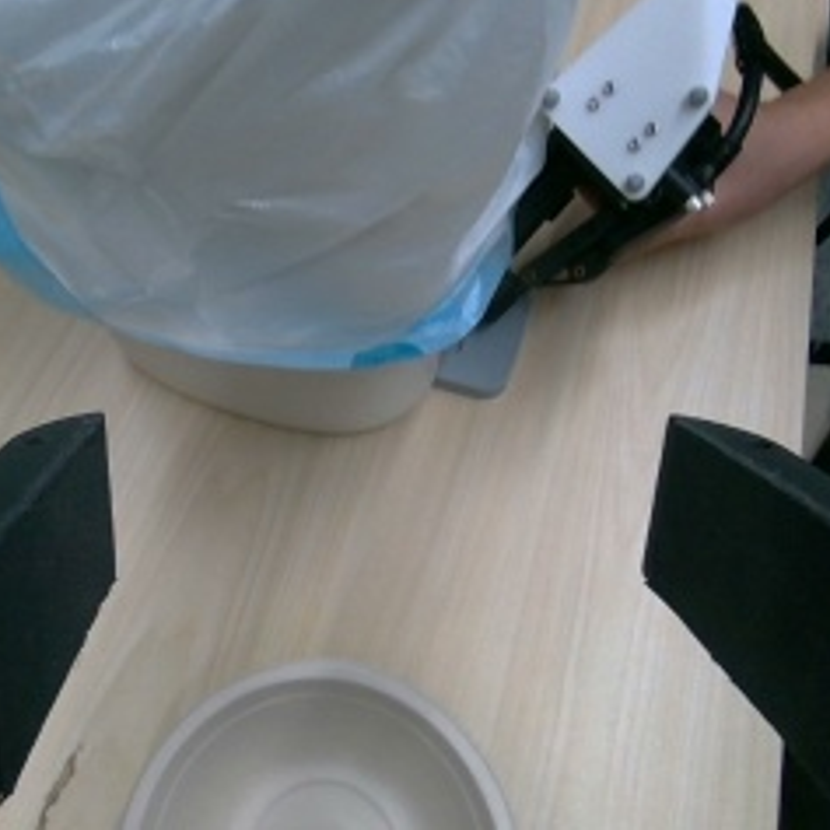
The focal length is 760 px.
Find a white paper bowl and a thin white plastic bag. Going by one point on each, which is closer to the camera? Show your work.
White paper bowl: pixel (316, 747), depth ≈ 29.2 cm
Thin white plastic bag: pixel (236, 159), depth ≈ 19.5 cm
Comparison: 19.5 < 29.2
Closer: thin white plastic bag
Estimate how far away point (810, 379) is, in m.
0.488
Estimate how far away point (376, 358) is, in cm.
27.2
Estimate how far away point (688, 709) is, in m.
0.300
